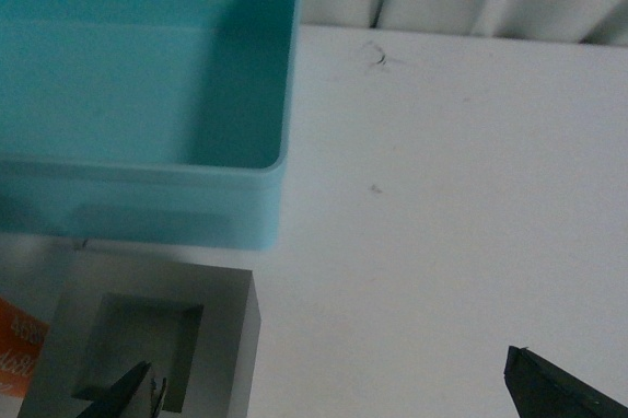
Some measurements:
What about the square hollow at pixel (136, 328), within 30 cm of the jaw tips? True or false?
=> True.
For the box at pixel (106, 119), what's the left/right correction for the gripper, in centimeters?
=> Left 15.0 cm.
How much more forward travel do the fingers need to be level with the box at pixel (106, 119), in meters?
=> About 0.293 m.
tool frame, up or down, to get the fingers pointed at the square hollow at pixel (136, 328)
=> Down.
